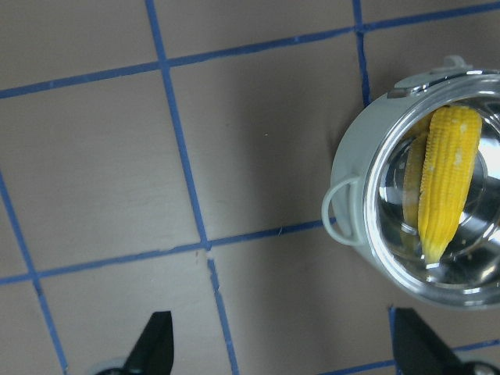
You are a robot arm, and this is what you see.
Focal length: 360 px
(1) How far forward is the corn seen at 454,137, measured from the fingertips along where the gripper points? Reply in plain English.
Solution: Something like 9.4 inches.
(2) how far left or right do the fingers have to go to be in line with the corn seen at 454,137
Reply in plain English.
Solution: Should be 8.1 inches to the right.
(3) Teleop question: on the wrist feed, do I drive up or down to aim at the corn seen at 454,137? Reply in plain English.
Solution: It's up.
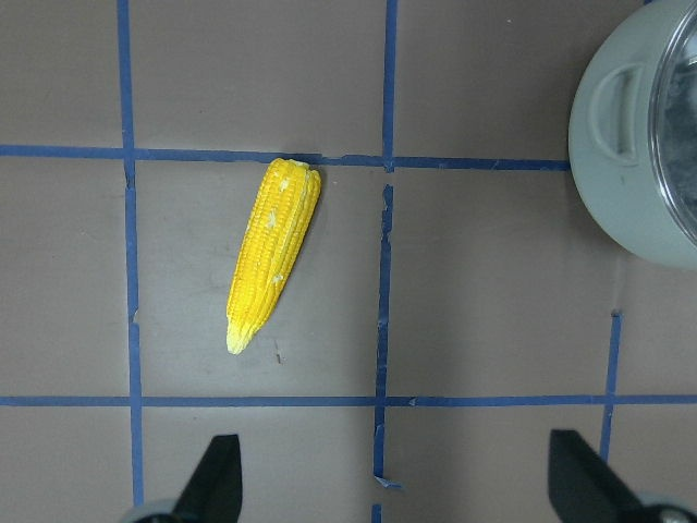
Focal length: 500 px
(4) How far forward is the corn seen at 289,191, measured from the fingertips along where the gripper points? Reply in plain English.
Solution: Something like 11.3 inches.
(5) how far left or right do the fingers have to go to be in line with the lid
Reply in plain English.
Solution: Should be 8.7 inches to the right.
(6) Teleop question: on the wrist feed, do I drive up or down to aim at the corn? Reply in plain English.
Solution: It's up.
